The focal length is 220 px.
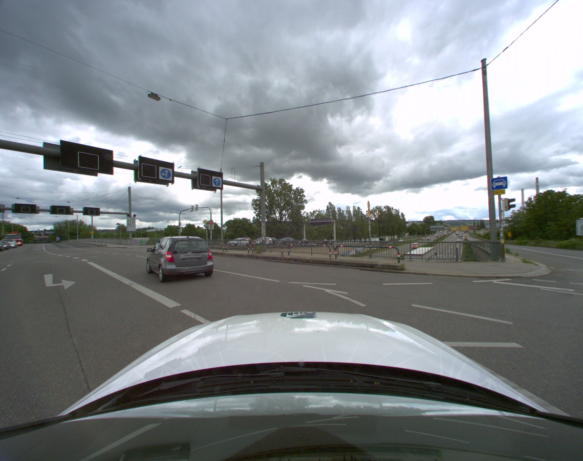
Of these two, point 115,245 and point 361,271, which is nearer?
point 361,271

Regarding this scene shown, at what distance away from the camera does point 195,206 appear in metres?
34.7

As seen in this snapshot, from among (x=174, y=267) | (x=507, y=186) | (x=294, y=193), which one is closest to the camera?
(x=174, y=267)

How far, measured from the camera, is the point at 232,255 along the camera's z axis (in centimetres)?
1655

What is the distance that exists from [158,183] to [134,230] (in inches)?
1294

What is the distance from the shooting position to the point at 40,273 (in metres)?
10.6

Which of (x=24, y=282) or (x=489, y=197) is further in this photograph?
(x=489, y=197)

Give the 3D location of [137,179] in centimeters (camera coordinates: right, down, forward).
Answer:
(-913, -282, 1263)

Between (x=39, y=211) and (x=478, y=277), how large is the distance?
158 ft

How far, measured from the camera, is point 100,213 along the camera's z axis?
35.4 m

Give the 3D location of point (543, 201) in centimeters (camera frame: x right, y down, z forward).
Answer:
(5520, -617, 4850)

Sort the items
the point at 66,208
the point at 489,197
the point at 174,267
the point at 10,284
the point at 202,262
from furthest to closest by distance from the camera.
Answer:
the point at 66,208 > the point at 489,197 > the point at 10,284 > the point at 202,262 > the point at 174,267

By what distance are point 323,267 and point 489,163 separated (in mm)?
12016

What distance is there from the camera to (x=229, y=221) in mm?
53176

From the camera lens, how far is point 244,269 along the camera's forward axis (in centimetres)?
1016

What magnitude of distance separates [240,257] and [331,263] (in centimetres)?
757

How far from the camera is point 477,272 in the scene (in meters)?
8.06

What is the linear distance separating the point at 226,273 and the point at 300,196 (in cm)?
5968

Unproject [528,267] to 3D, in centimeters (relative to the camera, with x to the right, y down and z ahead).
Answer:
(941, 151, 882)

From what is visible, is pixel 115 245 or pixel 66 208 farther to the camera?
pixel 115 245

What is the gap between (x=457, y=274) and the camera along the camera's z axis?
25.5 ft

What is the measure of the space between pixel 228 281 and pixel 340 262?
5392 mm

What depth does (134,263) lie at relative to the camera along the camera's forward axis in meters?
14.2
